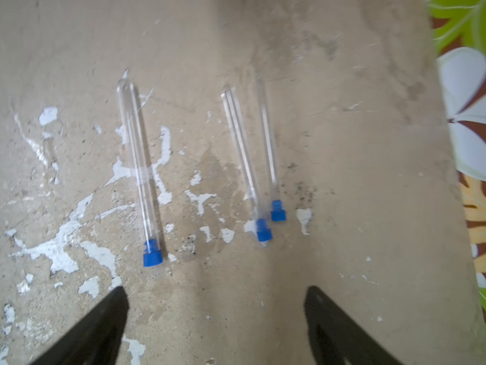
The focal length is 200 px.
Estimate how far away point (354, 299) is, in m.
0.25
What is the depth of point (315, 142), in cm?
25.9
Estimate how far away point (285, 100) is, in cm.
25.2
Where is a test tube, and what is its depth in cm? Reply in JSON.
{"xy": [127, 92], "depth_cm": 19.7}
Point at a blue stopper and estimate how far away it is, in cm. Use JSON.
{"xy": [262, 231], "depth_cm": 21.1}
